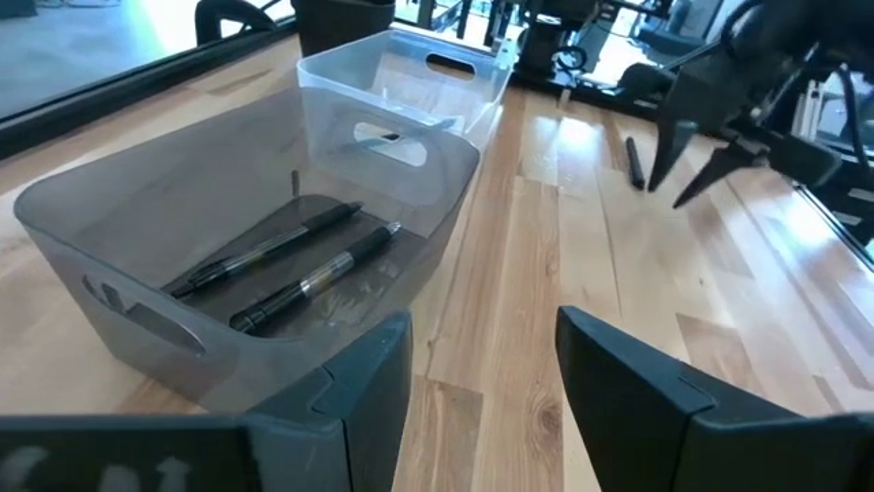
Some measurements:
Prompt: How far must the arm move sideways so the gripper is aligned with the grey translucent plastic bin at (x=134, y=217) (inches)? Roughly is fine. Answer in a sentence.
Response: Compared with the fingertips, the grey translucent plastic bin at (x=134, y=217) sits off to the side by 6 inches left.

